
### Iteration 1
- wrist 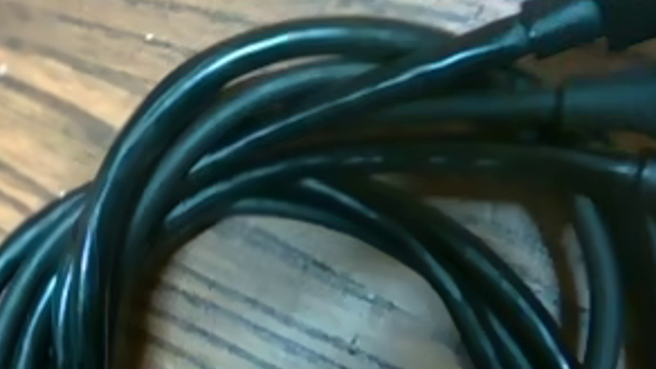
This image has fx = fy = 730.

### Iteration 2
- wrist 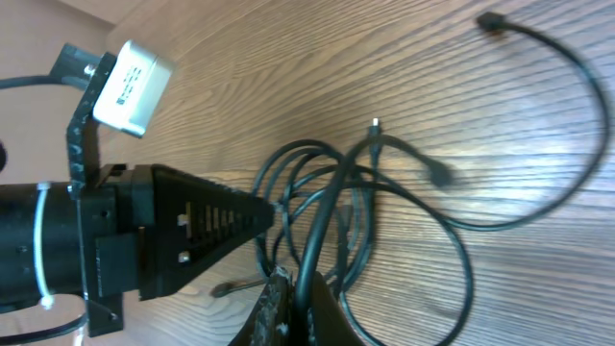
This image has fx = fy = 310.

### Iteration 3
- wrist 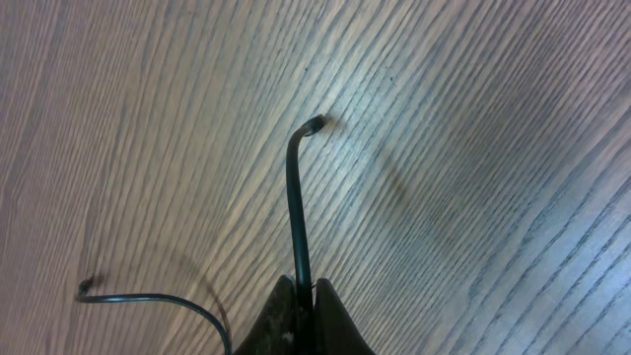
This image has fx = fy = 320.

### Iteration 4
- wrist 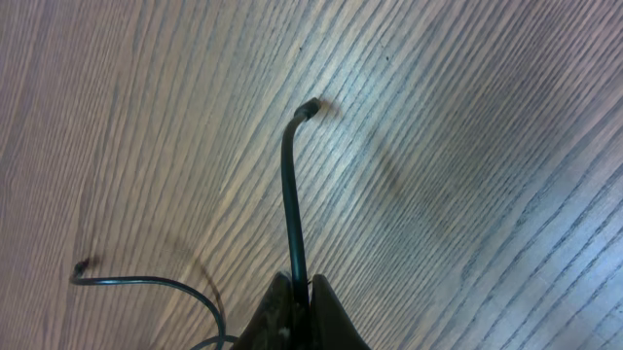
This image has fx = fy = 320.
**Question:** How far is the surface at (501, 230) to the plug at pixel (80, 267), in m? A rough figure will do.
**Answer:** Straight line: 0.35 m.

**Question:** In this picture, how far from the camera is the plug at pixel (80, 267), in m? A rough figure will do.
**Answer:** It's 0.30 m away.

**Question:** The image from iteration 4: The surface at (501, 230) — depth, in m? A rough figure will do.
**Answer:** About 0.18 m.

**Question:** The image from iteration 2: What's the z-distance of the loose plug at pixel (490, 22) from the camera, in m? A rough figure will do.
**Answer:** 0.23 m from the camera.

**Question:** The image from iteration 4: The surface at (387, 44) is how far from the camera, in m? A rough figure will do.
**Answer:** The surface at (387, 44) sits about 0.18 m away.

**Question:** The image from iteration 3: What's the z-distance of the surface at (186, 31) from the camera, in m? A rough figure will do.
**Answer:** Close to 0.22 m.

